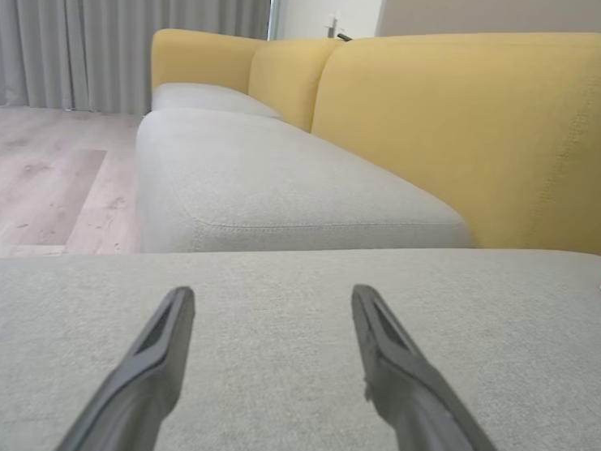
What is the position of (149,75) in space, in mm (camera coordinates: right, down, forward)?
(-1253, -1245, 3308)

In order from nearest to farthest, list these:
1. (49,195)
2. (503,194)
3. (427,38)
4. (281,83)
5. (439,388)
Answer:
(439,388) < (503,194) < (427,38) < (49,195) < (281,83)

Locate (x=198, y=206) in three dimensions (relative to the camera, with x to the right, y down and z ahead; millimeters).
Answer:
(-158, -29, 605)

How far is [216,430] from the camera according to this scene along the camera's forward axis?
181 millimetres

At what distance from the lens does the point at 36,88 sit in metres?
3.07

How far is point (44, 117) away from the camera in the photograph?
2.77 m

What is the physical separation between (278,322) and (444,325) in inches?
4.96

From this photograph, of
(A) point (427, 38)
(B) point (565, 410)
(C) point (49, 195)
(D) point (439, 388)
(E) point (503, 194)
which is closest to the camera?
(D) point (439, 388)

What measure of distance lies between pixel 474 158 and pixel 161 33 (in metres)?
2.46

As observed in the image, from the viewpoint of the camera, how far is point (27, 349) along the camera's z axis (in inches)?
8.37

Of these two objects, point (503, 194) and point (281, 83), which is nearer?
point (503, 194)

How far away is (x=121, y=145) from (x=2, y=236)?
1.32 metres

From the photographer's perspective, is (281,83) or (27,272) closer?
(27,272)

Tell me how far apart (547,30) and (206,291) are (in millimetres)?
1165

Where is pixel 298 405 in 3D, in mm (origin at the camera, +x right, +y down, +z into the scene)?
(-1, 97, 204)

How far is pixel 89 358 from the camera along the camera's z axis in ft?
0.70

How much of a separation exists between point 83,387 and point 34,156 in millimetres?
2083

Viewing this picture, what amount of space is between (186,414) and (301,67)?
1775 mm

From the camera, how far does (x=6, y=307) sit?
0.821 ft

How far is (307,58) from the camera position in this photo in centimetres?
174.8

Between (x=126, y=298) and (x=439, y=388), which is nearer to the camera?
(x=439, y=388)

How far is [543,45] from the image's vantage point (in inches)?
29.74

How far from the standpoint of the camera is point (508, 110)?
0.77 metres
